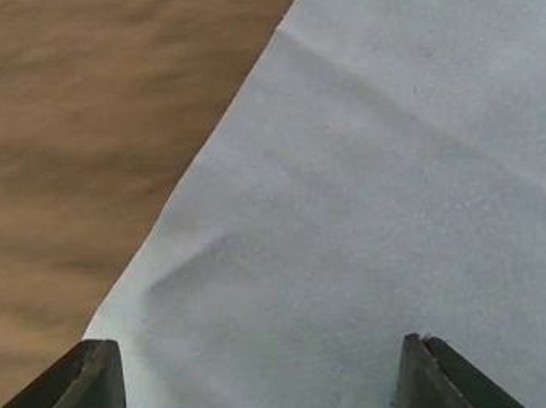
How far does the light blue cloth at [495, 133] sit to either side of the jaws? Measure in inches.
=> 1.5 in right.
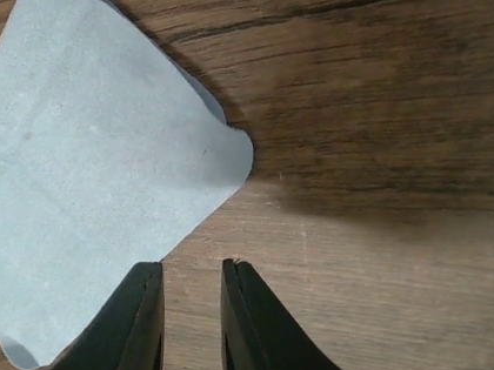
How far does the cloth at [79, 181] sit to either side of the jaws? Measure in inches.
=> 1.3 in left.
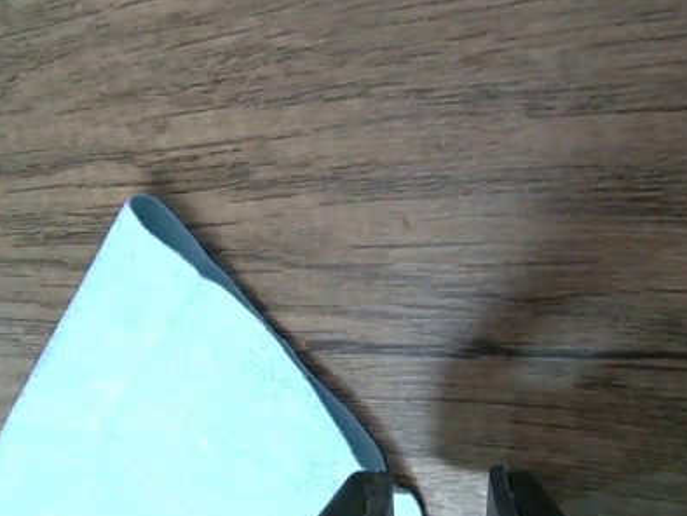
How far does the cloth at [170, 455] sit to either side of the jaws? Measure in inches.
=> 2.0 in left.
